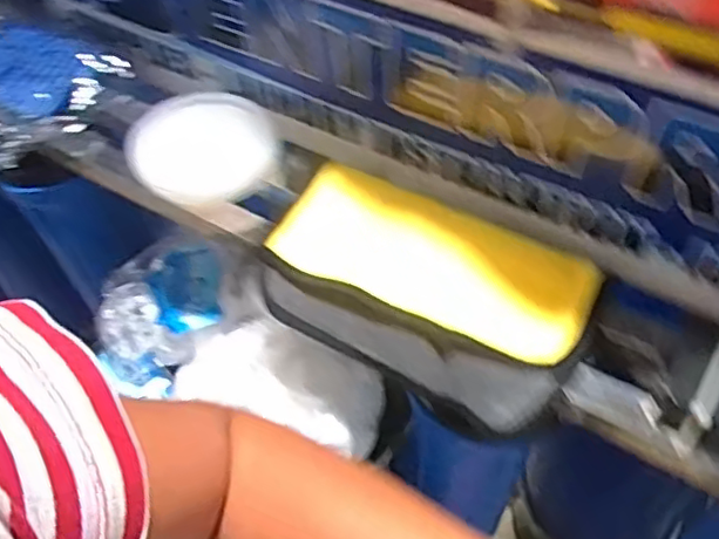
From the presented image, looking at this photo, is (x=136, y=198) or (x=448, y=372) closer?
(x=448, y=372)

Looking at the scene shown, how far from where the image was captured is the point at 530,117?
0.457m

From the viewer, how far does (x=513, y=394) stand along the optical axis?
1.476 feet

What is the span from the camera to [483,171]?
0.521 metres

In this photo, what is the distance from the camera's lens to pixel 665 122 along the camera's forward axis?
40.6 cm

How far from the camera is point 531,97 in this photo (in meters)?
0.447

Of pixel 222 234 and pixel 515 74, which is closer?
pixel 515 74

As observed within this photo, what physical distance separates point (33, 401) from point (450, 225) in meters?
0.337

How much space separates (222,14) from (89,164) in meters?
0.174

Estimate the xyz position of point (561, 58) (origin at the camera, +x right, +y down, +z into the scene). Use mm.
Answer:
(116, -121, 408)

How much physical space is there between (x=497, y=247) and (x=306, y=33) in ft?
0.690

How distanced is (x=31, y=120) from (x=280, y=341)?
28.6cm

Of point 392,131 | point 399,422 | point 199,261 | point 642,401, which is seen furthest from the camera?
point 199,261

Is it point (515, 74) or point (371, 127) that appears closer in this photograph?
point (515, 74)

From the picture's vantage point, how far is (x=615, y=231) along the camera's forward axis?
491mm

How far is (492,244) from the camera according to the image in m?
0.515

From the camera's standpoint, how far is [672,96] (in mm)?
394

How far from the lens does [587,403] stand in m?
0.441

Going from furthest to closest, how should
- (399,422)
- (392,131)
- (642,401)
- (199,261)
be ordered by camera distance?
1. (199,261)
2. (399,422)
3. (392,131)
4. (642,401)

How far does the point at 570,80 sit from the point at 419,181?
162 mm

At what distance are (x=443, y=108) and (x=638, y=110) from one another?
135 millimetres

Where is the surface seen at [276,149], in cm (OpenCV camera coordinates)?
(-6.9, -10.0, 58.9)

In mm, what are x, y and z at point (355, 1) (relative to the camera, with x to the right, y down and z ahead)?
(-2, -177, 466)
